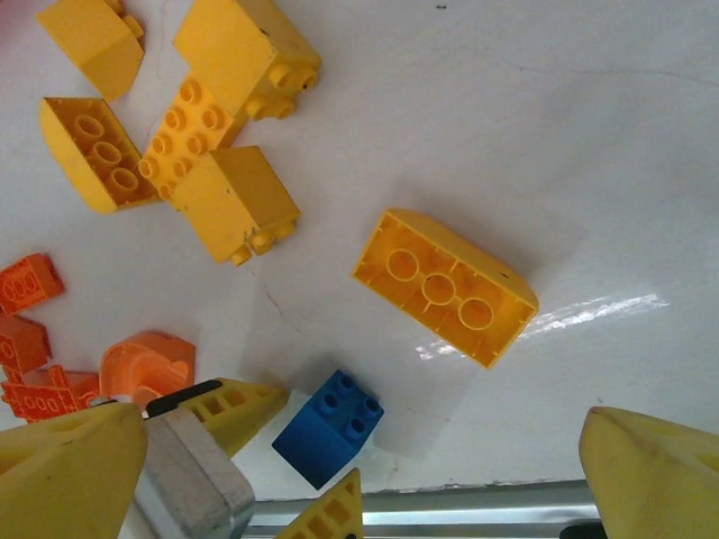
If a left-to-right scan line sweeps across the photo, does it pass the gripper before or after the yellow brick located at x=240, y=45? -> after
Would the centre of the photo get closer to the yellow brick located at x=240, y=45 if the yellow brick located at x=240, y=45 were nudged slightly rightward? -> yes
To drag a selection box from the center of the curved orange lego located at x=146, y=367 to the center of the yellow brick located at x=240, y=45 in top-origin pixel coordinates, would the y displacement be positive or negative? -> negative
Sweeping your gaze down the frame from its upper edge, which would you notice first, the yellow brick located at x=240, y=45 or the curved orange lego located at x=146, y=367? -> the yellow brick
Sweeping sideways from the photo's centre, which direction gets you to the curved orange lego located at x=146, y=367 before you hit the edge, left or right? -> left
